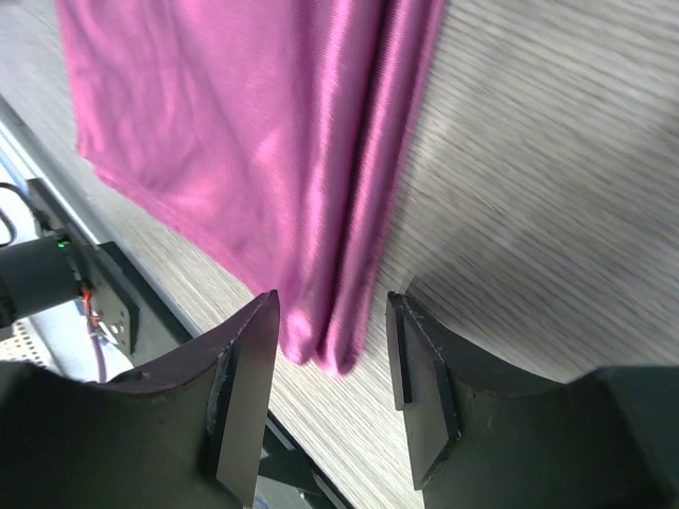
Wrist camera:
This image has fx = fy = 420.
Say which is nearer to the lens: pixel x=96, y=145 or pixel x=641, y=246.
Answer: Pixel x=641, y=246.
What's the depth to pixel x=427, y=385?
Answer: About 89 millimeters.
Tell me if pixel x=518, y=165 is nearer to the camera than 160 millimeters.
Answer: Yes.
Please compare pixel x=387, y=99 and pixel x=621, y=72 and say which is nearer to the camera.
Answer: Pixel x=621, y=72.
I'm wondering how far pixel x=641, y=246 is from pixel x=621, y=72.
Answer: About 40 millimeters.
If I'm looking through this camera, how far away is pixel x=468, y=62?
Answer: About 109 millimeters.
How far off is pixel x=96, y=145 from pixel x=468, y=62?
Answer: About 277 millimeters.
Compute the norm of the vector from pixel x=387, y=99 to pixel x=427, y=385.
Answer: About 80 millimeters.
